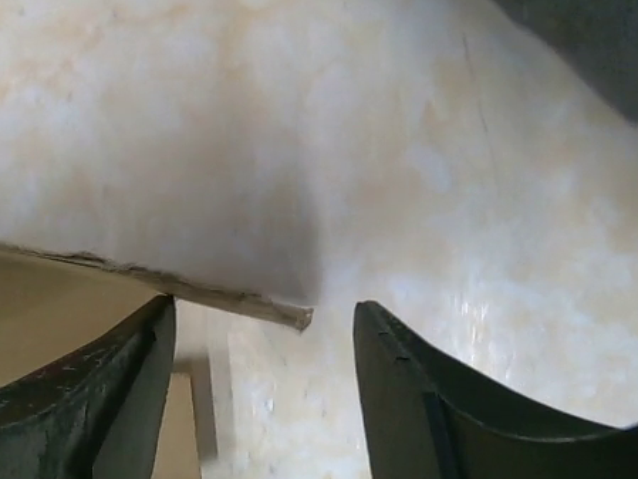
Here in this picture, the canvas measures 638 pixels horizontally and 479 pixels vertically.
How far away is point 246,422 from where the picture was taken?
26.4 cm

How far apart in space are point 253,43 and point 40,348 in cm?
18.3

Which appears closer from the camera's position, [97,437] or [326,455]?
[97,437]

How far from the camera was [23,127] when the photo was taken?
26.8cm

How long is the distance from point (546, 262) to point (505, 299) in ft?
0.082

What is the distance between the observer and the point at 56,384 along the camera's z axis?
0.084m

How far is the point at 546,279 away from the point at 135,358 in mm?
208

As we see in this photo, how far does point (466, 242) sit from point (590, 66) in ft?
0.321

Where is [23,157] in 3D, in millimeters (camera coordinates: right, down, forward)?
(-148, -42, 268)

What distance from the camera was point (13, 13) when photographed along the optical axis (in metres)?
0.269

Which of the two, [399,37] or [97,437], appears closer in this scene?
[97,437]

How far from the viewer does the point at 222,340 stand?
26.5 cm

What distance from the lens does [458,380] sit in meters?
0.094

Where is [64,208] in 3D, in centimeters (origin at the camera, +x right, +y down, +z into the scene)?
(-12.6, -1.6, 26.7)

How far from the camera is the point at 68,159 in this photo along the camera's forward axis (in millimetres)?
267

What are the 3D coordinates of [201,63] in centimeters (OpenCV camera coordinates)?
(-5.7, -8.5, 26.6)

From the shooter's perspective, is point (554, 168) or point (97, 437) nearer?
point (97, 437)

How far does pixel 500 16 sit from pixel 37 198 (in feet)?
0.782

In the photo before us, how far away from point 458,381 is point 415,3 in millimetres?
217

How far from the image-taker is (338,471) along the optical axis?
26.3 cm

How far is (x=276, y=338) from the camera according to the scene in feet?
0.866
